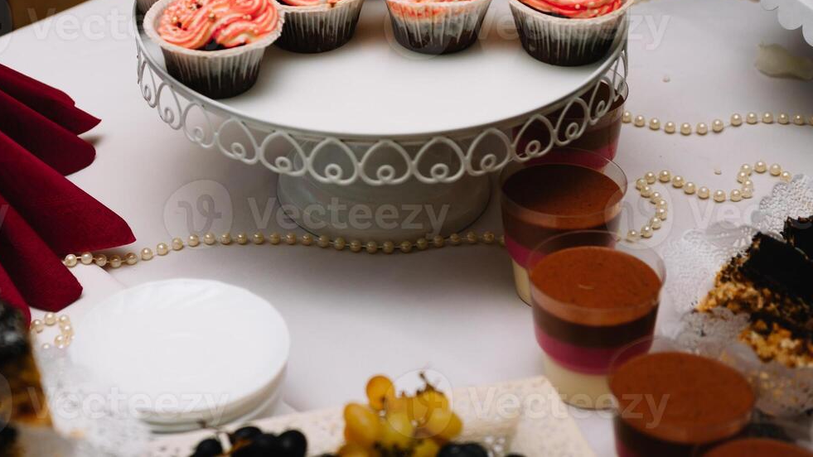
### Camera distance of the white cake stand at [391, 125]?
95.5 cm

### how far apart the white cake stand at [391, 125] and the layered mousse dessert glass at [592, 308]
14.3 cm

### Distance of the white round plate at [186, 350] from the lens?
92.5 cm

### Check the photo: how much farther is the spot at pixel [653, 48] than the spot at pixel [474, 328]?
24.9 cm

### Next: the spot at pixel [735, 89] or the layered mousse dessert glass at [592, 308], which is closer to the camera?
the layered mousse dessert glass at [592, 308]

### So how far is the spot at pixel [474, 328] from the white round plate at [186, 350]?
16.3 cm

### Estimate the distance between the camera and the spot at pixel [391, 45].
104.8 cm

